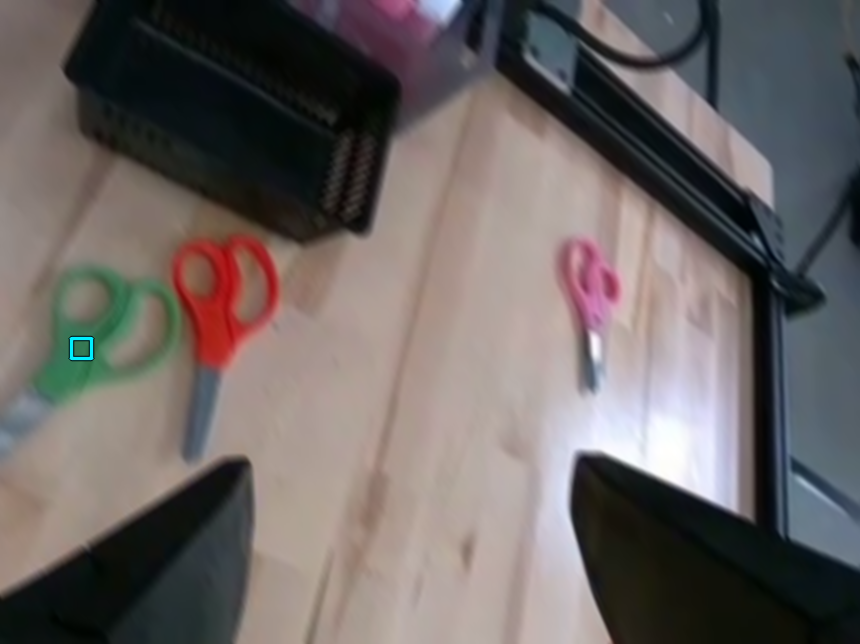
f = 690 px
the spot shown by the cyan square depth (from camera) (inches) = 12.0
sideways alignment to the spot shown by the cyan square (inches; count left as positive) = +5.3
